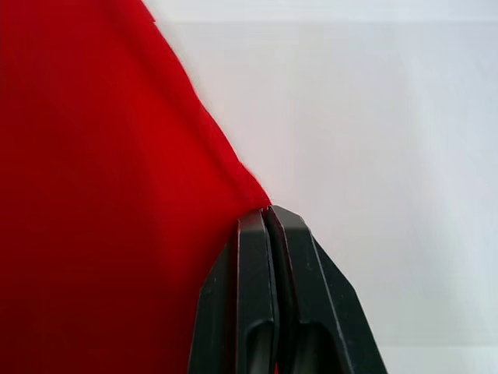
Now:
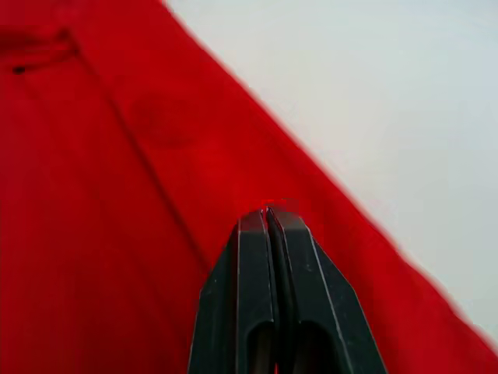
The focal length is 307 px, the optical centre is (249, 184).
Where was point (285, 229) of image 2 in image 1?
on the gripper
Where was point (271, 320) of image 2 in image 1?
on the gripper
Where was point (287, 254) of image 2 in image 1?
on the gripper
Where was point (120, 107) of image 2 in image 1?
out of view
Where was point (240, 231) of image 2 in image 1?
on the gripper
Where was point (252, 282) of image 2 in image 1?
on the gripper
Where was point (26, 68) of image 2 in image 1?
out of view
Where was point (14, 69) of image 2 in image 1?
out of view
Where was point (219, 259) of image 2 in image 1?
on the gripper
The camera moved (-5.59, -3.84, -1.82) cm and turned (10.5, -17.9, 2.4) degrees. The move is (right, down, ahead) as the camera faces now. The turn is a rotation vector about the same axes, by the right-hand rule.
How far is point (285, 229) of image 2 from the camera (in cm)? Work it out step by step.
Match in image 1: it moves with the camera, so can't triangulate
Depth ≈ 7.2 cm
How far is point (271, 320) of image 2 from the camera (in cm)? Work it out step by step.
Match in image 1: it moves with the camera, so can't triangulate
Depth ≈ 5.5 cm
